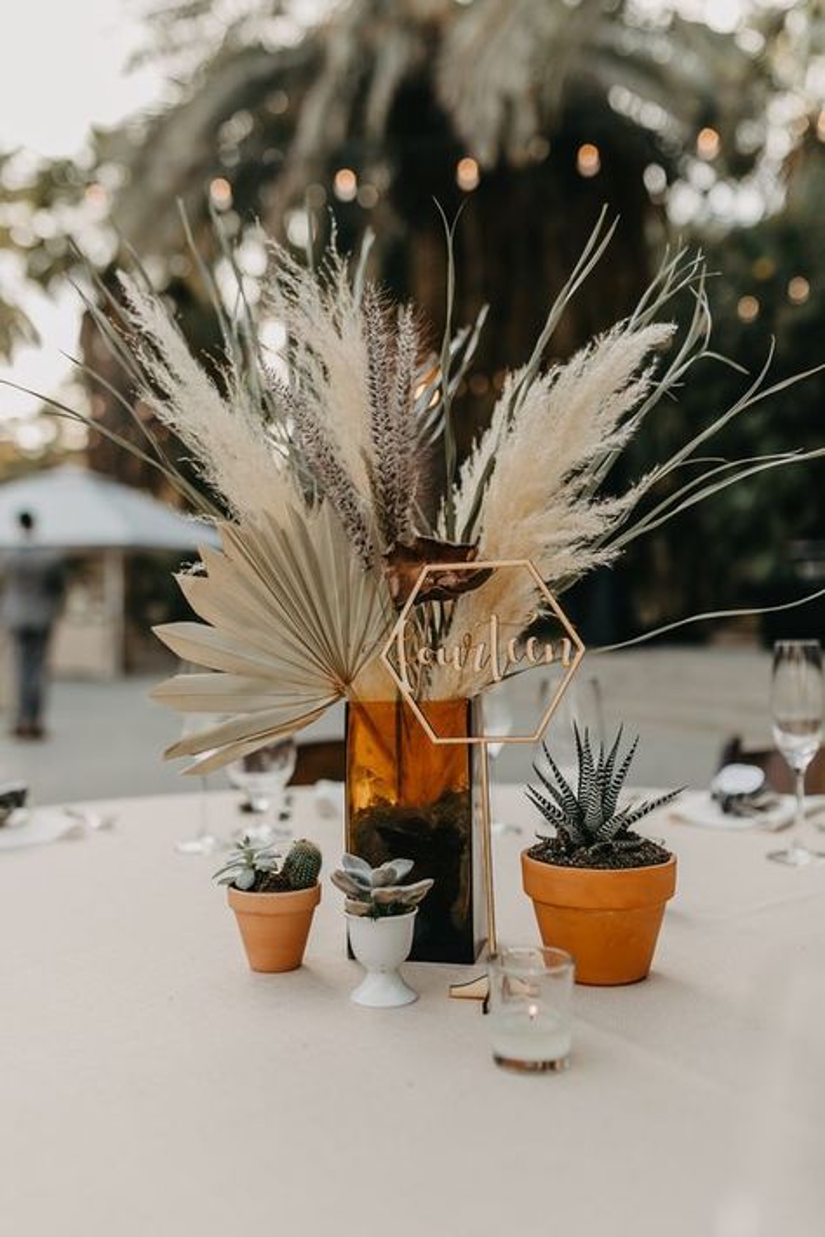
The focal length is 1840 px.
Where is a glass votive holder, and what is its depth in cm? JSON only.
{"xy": [531, 1008], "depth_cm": 116.6}
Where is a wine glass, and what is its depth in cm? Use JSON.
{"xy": [498, 728], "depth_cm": 181.6}
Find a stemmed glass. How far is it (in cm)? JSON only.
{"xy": [204, 830], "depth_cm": 181.7}
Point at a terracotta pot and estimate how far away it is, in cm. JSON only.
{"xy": [601, 916], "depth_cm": 128.5}
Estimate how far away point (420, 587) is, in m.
1.268
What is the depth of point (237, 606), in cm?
133.1
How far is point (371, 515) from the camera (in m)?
1.301
